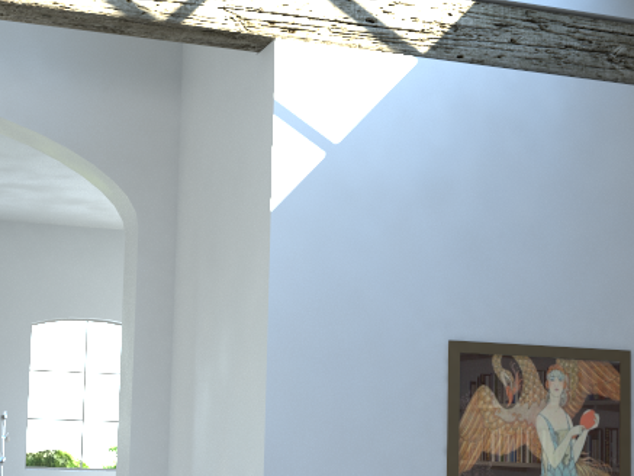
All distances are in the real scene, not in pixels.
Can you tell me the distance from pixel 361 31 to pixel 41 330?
655 cm

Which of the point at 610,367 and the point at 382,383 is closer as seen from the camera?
the point at 382,383

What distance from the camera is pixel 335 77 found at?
4509 millimetres

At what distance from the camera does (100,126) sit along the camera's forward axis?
18.0ft

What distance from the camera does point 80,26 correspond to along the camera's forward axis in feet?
14.4

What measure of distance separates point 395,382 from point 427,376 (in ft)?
0.41

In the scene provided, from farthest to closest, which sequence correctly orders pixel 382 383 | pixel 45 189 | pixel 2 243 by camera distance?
pixel 2 243
pixel 45 189
pixel 382 383

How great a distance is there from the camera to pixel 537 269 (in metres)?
4.69

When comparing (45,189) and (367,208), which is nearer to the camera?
(367,208)

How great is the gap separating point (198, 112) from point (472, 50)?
4.03ft

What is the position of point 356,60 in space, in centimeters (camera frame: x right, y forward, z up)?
(13, 455, 62)

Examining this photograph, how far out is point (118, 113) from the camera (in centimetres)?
553

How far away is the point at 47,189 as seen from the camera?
9.07m

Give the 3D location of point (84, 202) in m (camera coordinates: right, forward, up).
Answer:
(-1.73, 9.54, 0.26)

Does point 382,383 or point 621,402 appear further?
point 621,402

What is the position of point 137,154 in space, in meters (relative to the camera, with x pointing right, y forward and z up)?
(-0.77, 5.53, 0.36)

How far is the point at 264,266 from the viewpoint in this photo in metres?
4.37

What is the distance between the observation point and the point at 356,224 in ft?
14.6

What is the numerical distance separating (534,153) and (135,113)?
1.78 m

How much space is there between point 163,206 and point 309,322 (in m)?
1.42

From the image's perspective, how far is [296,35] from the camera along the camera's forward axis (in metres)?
4.50

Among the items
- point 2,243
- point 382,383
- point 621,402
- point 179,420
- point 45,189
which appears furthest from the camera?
point 2,243

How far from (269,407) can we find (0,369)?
254 inches
